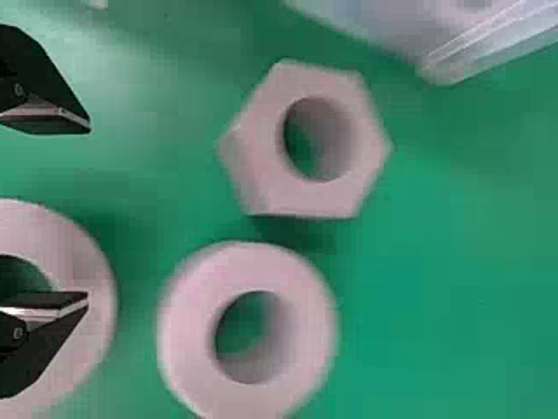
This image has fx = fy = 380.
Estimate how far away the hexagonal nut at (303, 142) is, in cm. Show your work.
Real size ≈ 8.8 cm
Endpoints: (299, 217), (308, 65)
Size in pixels = √((308 - 299)² + (217 - 65)²) = 152 px
Distance = focal length · real size / size in pixels = 380 · 8.8 / 152 = 22.0 cm
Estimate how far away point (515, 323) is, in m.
0.321
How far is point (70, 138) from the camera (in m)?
0.228
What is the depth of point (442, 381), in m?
0.297
